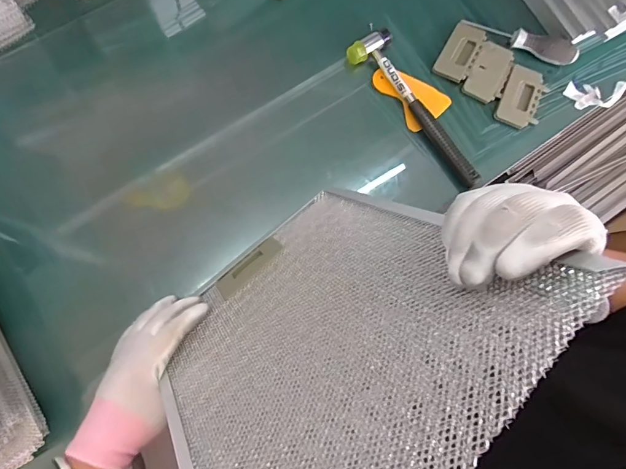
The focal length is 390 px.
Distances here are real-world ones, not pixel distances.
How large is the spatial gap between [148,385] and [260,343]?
0.394 feet

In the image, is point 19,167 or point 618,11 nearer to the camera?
point 618,11

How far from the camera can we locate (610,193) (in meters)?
0.741

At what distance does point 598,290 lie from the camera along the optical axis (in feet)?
0.650

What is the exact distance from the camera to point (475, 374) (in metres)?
0.211

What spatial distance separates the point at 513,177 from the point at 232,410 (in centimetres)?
62.9

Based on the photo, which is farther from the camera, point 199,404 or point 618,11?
point 618,11

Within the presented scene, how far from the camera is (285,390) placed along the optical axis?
11.38 inches

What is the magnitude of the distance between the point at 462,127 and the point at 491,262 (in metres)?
0.647

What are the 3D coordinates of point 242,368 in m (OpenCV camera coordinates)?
(-0.061, 0.114, 0.329)

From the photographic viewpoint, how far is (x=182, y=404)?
13.17 inches

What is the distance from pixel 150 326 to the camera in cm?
39.6

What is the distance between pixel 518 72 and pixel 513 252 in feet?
1.412

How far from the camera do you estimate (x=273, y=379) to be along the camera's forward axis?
302mm

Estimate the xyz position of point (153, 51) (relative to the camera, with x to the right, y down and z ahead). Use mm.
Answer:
(-286, -328, 682)

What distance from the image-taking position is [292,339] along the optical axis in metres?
0.323

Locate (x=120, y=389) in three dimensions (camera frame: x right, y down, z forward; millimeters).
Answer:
(-179, 144, 353)

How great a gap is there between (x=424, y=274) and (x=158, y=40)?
64.8 cm

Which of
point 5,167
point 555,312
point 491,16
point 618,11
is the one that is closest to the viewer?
point 555,312

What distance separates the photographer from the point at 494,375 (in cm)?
20.3

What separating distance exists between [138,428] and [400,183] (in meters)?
0.404

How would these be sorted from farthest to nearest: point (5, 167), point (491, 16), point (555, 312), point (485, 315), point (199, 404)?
point (5, 167) → point (491, 16) → point (199, 404) → point (485, 315) → point (555, 312)

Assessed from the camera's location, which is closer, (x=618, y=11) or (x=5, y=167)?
(x=618, y=11)
